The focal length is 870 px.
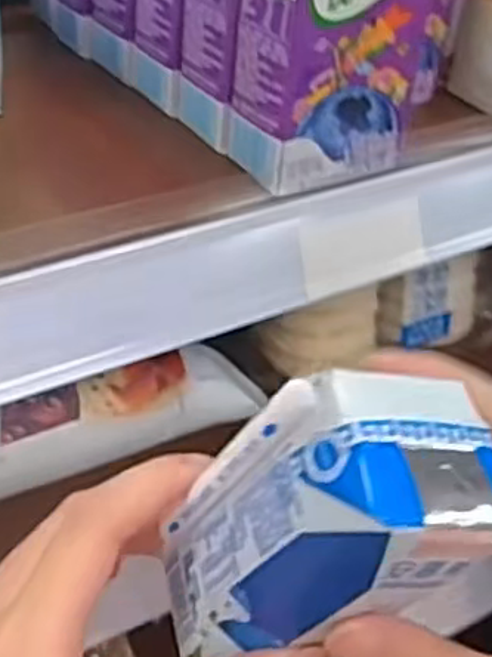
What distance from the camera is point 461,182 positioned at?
1.279 ft

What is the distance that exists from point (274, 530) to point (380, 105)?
0.196 meters

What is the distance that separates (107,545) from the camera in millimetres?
237

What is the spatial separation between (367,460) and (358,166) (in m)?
0.183

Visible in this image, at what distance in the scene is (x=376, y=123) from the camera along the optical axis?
1.172 feet

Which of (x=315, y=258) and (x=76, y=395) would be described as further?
(x=76, y=395)

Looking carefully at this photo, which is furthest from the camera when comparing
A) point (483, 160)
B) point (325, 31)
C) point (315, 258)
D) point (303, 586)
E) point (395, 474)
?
point (483, 160)

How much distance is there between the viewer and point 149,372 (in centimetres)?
44.3

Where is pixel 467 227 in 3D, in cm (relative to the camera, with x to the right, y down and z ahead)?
(9.7, -4.6, 39.6)

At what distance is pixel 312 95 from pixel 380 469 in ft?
0.566

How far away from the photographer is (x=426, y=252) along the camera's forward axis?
0.383 metres

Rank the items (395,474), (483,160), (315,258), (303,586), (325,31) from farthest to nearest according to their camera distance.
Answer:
1. (483,160)
2. (315,258)
3. (325,31)
4. (303,586)
5. (395,474)

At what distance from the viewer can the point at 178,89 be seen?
0.390 metres

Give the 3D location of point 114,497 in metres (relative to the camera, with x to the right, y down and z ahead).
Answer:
(-0.037, 0.046, 0.243)

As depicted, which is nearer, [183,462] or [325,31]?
[183,462]

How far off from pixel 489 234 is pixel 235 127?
13.0cm

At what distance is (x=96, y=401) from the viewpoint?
16.76 inches

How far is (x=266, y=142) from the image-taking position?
344 millimetres

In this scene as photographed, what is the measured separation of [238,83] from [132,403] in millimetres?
169

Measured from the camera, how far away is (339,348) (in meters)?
0.503

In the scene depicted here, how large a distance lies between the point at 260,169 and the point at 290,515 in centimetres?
17.0

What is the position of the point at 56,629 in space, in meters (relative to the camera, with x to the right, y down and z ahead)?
(-0.048, 0.076, 0.225)

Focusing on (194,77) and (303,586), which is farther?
(194,77)
